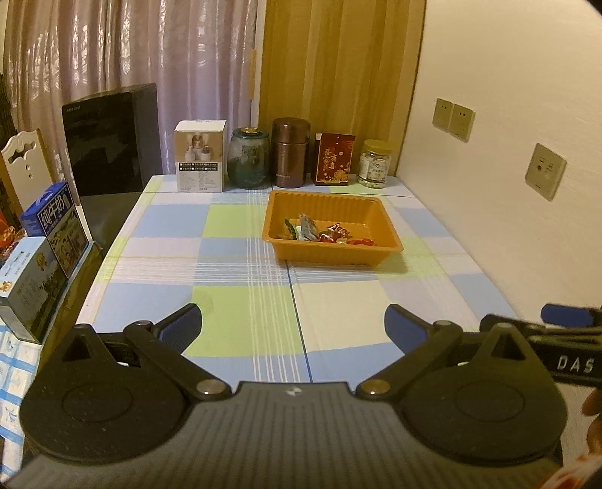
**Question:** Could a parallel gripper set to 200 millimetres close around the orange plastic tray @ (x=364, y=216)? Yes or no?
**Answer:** No

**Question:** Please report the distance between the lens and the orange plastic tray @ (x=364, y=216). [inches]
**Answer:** 26.7 inches

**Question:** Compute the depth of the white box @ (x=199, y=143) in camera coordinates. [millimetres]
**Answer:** 671 millimetres

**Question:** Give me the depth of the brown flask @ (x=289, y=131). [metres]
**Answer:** 0.732 metres

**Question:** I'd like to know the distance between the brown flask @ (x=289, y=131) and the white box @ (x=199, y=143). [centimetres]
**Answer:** 24.4 centimetres

